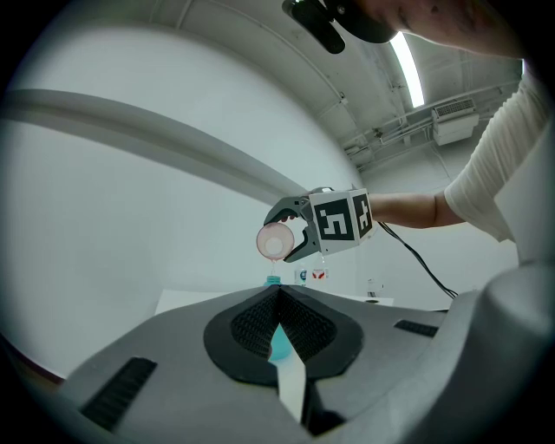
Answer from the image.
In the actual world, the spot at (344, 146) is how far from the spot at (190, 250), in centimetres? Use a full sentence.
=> The segment joining the spot at (344, 146) and the spot at (190, 250) has a length of 295.8 cm.
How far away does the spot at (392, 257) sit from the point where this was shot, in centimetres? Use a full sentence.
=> The distance from the camera to the spot at (392, 257) is 189.7 cm.
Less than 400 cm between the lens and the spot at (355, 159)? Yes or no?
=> yes
